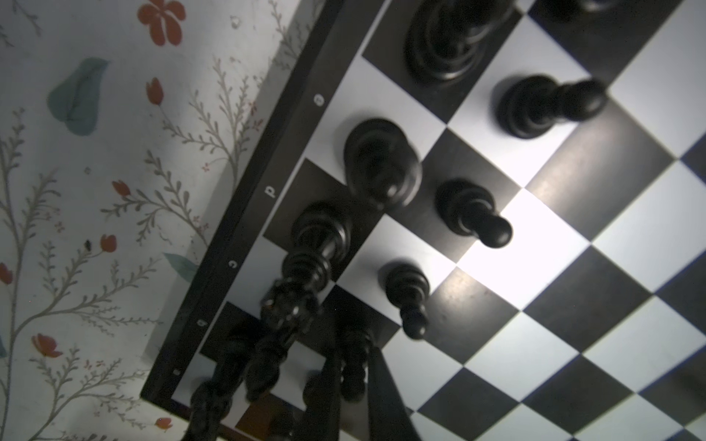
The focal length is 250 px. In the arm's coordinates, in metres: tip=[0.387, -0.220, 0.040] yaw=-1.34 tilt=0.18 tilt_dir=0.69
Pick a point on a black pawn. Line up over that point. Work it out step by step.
Black pawn: at (353, 363)
Going straight down, the gripper lands at: (351, 364)
Gap right in the picture: about 0.001 m
Gap up in the picture: about 0.005 m
Picture right, in the arm's axes = (cos(yaw), sin(yaw)) = (cos(-1.34), sin(-1.34)) = (0.229, -0.973)
Picture up, in the arm's axes = (-sin(yaw), cos(yaw)) = (0.973, 0.229)
Move = gap right * picture right + gap up * picture up = 0.001 * (0.229, -0.973) + 0.005 * (0.973, 0.229) = (0.005, 0.000) m
New position = tip + move = (0.387, -0.220) + (0.005, 0.000) = (0.392, -0.220) m
Length of the move = sqrt(0.005^2 + 0.000^2) = 0.005 m
Lined up before the move (within 0.02 m)? 0.005 < 0.02, so yes
